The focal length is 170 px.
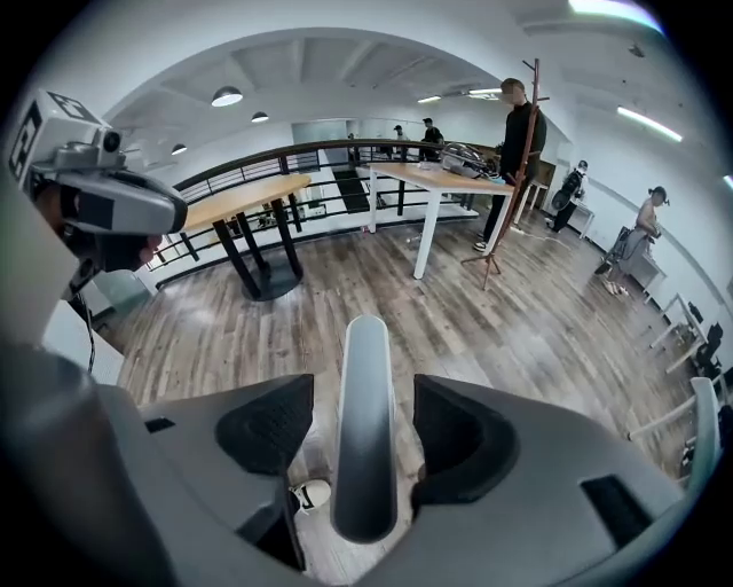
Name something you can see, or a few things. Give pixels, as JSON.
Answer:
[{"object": "handle", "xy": [368, 378]}]

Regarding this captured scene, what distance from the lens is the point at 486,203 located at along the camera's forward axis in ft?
10.089

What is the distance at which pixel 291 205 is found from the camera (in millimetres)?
1656

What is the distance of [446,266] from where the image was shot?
148.9 centimetres

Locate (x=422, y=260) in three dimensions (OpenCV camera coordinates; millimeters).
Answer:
(446, -219, 1247)

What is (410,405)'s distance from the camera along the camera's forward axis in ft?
2.414

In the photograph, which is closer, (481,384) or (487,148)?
(481,384)

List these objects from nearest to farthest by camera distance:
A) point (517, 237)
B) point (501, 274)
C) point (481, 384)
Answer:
point (481, 384)
point (501, 274)
point (517, 237)

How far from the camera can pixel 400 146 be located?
156.2cm

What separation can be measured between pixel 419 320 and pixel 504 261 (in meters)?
1.341

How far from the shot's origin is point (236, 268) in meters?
1.036

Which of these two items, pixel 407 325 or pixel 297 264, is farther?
pixel 297 264

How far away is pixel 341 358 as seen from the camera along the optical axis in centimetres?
92.5

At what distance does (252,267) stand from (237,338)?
0.814 meters

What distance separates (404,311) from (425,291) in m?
0.264

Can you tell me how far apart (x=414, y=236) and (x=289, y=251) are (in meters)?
1.343

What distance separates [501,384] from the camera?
0.748 meters

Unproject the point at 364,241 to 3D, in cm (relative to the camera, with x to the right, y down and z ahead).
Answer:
(2.5, -52.5, 182.5)
